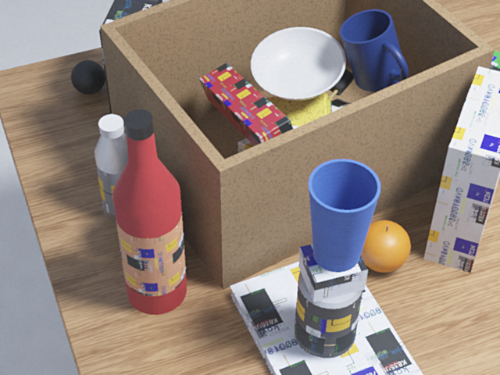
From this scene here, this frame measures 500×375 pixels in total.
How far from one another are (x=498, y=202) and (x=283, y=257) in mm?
315

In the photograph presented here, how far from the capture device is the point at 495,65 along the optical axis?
4.897 ft

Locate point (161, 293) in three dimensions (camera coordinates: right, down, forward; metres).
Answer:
(-0.108, 0.128, 1.190)

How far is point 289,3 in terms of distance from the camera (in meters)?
1.400

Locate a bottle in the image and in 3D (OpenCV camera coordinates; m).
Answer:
(149, 223), at (-0.112, 0.039, 1.090)

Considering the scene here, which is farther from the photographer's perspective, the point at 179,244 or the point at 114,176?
the point at 114,176

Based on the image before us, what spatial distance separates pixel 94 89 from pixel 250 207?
0.420 m

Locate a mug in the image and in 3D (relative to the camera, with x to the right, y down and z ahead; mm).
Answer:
[375,55], at (159, -168, 1245)

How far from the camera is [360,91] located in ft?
4.906

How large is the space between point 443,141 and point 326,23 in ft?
0.939

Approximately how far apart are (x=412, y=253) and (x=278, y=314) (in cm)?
21.0

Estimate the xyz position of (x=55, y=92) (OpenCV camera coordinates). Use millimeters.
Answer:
(-296, -144, 1494)

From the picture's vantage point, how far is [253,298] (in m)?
1.217

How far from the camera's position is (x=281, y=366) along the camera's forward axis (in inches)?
45.35

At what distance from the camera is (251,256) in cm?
123.3

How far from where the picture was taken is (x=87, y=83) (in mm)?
1456

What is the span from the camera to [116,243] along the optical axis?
4.258 feet

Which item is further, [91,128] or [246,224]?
[91,128]

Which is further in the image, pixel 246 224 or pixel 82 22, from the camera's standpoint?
pixel 82 22
